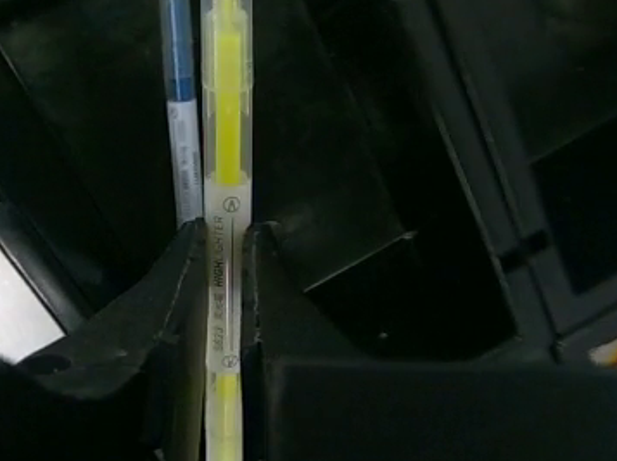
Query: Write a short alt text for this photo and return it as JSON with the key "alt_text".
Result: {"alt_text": "A yellow highlighter between two dark gripper fingers, with a blue and white pen beside it, against a black background"}
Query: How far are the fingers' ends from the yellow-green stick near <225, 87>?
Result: ~34 millimetres
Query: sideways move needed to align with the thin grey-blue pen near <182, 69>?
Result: 19 millimetres to the left
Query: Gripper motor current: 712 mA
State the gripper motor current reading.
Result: The gripper motor current is 712 mA.
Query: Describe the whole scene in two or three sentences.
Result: Two dark gripper fingers are on either side of a clear-and-white highlighter with yellow parts. A thinner pen with a blue section and a white label lies just to its left. The surroundings are mostly black surfaces with ridges and edges, and a pale patch shows at the left.
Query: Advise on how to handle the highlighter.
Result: Grip it gently around the middle of its barrel and keep it aligned so that it doesn't twist or knock the pen beside it.
